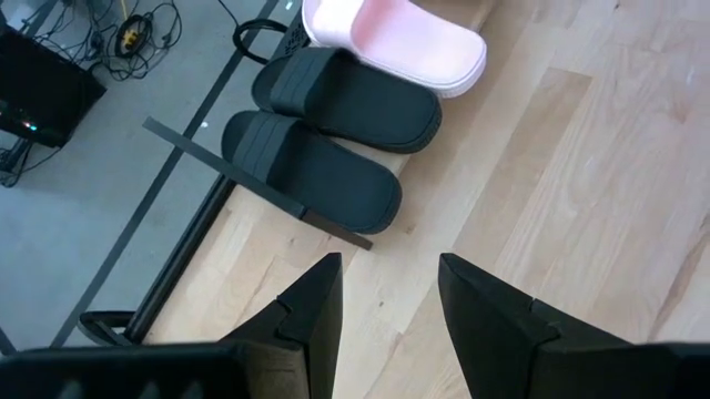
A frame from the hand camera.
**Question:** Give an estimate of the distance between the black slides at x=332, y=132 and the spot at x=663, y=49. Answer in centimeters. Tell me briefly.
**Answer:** 36.2 centimeters or so.

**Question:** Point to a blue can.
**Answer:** I can't spot any blue can.

